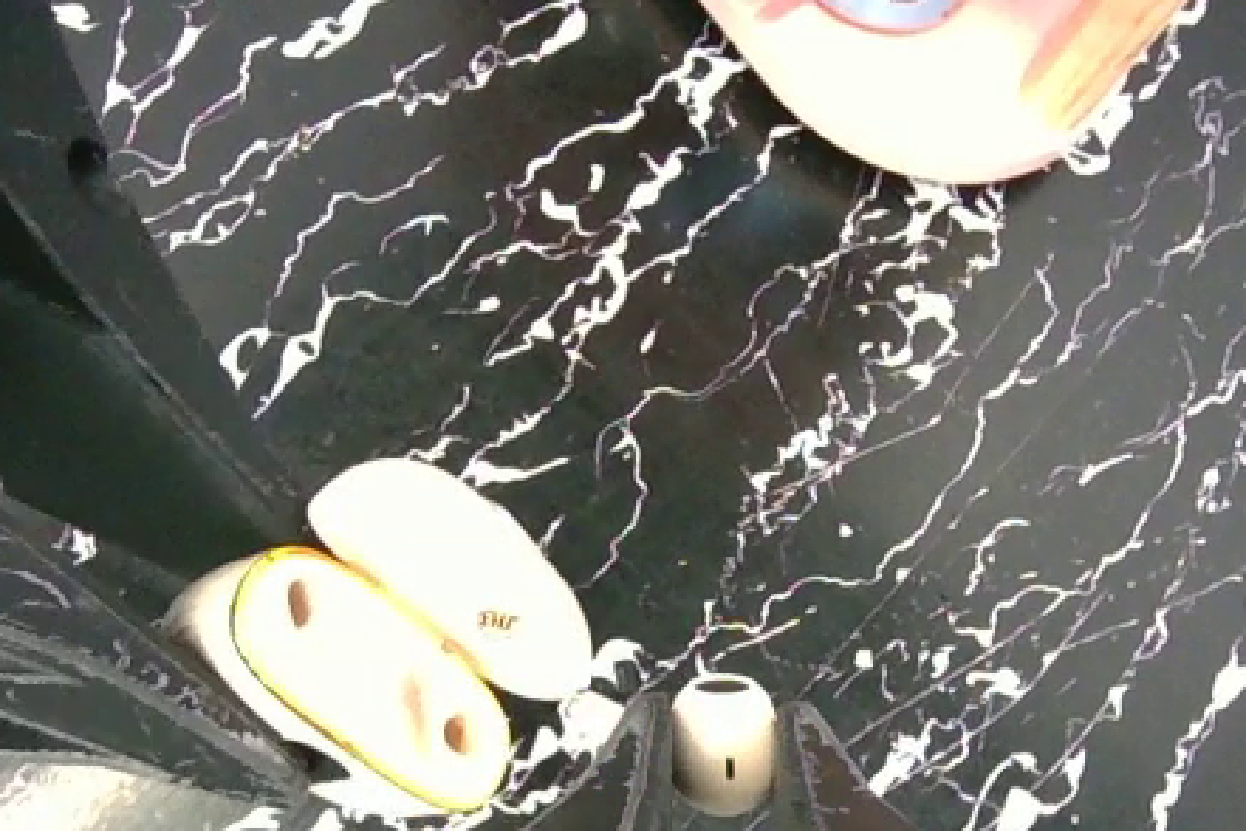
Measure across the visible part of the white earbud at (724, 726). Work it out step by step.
Real size ≈ 1.8 cm
Edges: (724, 676), (724, 815)
Size in pixels = 815 - 676 = 139 px
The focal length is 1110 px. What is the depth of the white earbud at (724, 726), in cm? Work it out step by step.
Depth = focal length · real size / size in pixels = 1110 · 1.8 / 139 = 14.4 cm
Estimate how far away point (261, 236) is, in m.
0.39
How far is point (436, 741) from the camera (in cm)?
17.0
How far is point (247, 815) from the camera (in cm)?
35.0
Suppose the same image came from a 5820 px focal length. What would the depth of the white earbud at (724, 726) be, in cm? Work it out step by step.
Depth = focal length · real size / size in pixels = 5820 · 1.8 / 139 = 75.4 cm
